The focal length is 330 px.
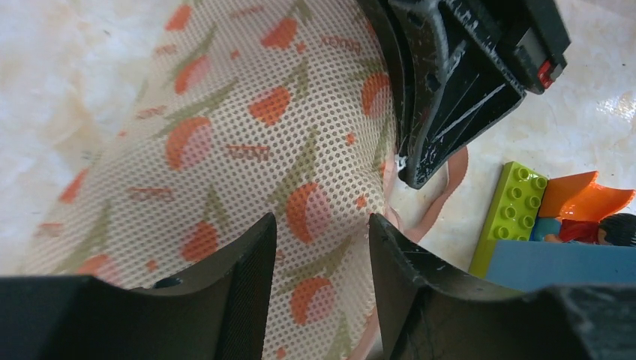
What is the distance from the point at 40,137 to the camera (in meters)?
0.206

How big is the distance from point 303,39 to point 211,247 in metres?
0.113

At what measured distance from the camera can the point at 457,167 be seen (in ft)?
0.815

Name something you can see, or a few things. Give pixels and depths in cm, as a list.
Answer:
- bag (322, 225): 15.2 cm

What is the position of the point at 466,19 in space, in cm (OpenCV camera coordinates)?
(5.6, -6.2, 12.4)

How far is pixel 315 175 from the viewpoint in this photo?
15.2 centimetres

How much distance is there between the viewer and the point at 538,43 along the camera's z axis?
0.461ft

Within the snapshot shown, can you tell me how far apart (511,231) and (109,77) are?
305 mm

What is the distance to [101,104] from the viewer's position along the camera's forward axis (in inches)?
8.47

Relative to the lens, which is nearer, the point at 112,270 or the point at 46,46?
the point at 112,270

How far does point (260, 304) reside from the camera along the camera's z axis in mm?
108

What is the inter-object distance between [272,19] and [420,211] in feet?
0.529

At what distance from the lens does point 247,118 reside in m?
0.154

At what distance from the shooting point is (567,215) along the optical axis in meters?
0.225

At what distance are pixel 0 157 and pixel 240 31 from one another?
6.75 inches

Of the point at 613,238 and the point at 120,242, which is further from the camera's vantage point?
the point at 613,238

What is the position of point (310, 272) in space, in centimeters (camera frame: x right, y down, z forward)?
(-0.6, 4.5, 15.9)

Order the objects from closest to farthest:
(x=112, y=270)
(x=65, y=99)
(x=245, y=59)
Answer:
(x=112, y=270)
(x=245, y=59)
(x=65, y=99)
